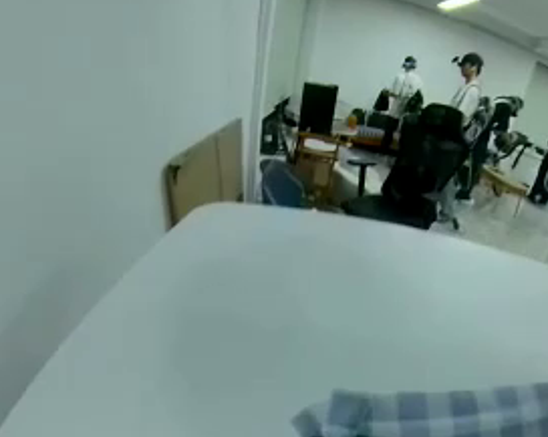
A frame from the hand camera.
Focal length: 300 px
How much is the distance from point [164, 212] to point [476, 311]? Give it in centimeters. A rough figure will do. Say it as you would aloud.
sixty-one centimetres
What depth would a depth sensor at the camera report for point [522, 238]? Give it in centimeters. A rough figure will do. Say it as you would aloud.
two hundred eighty centimetres
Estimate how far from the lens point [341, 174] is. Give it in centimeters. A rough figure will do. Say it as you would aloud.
two hundred thirty-three centimetres
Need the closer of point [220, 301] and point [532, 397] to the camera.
point [532, 397]
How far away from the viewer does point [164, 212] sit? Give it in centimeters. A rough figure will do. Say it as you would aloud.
sixty-six centimetres
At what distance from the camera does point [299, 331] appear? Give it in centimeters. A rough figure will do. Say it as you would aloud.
twenty-one centimetres
